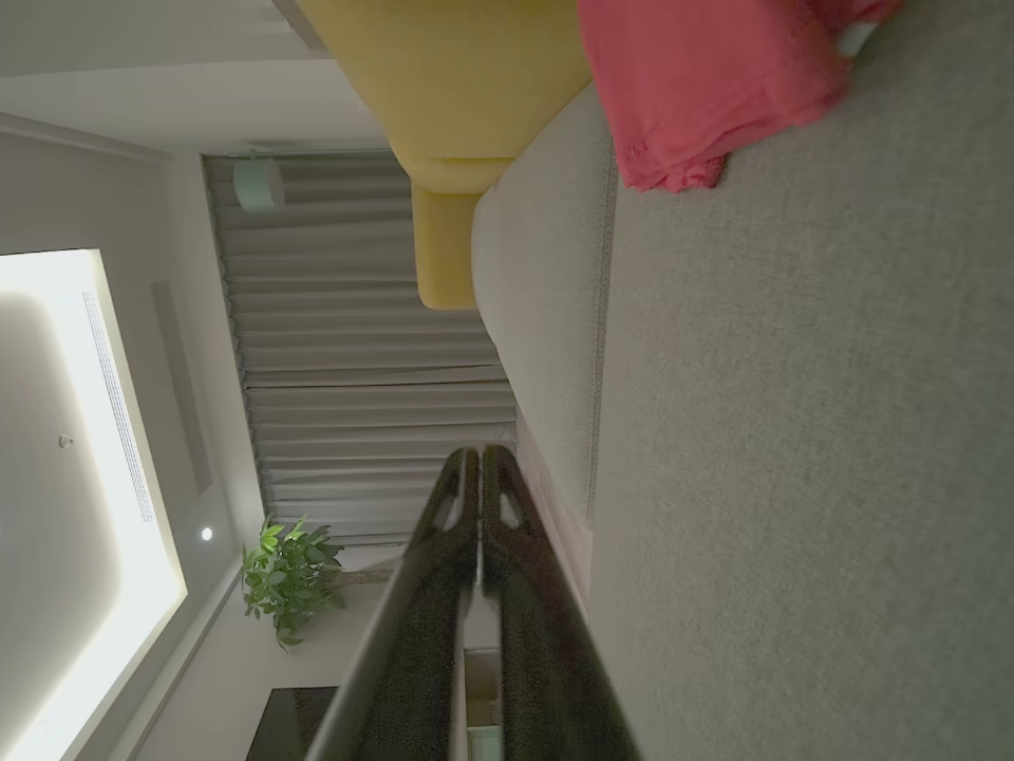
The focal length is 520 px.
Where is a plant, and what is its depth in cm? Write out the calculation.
Pixel: (288, 572)
Edge pixels: (245, 590), (336, 577)
Size in pixels = √((336 - 245)² + (590 - 577)²) = 92 px
Physical size ≈ 57.5 cm
Distance = focal length · physical size / size in pixels = 520 · 57.5 / 92 = 325.0 cm
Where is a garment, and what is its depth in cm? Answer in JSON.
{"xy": [715, 70], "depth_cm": 16.3}
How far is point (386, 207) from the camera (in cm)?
345.2
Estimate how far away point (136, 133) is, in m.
2.522
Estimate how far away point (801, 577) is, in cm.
17.0
